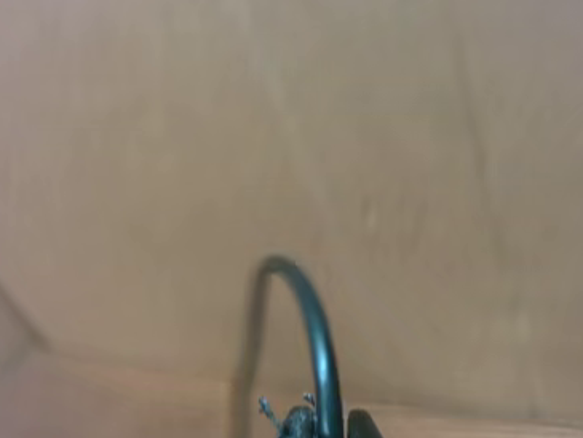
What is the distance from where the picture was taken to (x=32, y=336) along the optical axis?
956 millimetres

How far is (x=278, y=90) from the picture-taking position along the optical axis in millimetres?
389

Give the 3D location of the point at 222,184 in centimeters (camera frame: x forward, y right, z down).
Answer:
(47.6, -6.0, -3.0)

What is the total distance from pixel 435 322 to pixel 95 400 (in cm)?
56.6

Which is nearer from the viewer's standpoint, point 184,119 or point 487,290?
point 487,290

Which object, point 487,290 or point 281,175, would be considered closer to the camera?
point 487,290

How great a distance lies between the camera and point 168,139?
1.574 ft

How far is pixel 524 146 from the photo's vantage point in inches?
12.41

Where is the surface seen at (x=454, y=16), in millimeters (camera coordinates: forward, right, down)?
(297, 95, -117)

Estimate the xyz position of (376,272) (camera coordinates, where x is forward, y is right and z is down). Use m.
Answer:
(0.439, 0.073, 0.046)

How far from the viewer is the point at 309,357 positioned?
557 millimetres

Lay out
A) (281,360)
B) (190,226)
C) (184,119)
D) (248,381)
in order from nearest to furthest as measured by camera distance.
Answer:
1. (184,119)
2. (190,226)
3. (281,360)
4. (248,381)

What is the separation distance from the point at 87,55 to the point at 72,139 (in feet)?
0.365

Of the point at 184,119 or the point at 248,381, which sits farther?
the point at 248,381

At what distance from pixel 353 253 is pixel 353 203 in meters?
0.051

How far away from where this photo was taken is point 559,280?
351 millimetres

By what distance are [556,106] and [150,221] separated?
41.2 cm

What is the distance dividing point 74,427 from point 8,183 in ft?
1.133

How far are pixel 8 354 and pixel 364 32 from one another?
0.913 meters

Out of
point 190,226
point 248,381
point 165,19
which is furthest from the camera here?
point 248,381

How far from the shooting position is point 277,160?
0.427m

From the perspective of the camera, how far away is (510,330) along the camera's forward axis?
1.305 ft

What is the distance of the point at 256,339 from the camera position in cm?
58.8
